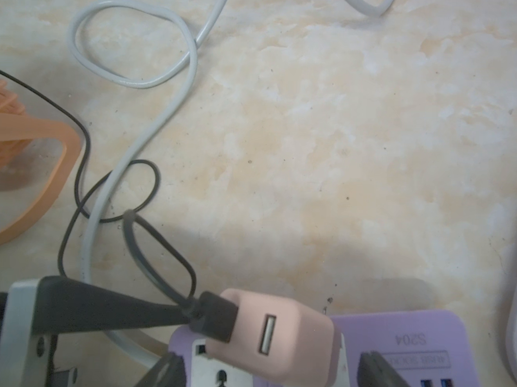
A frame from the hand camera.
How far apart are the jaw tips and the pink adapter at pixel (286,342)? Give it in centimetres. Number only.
0.7
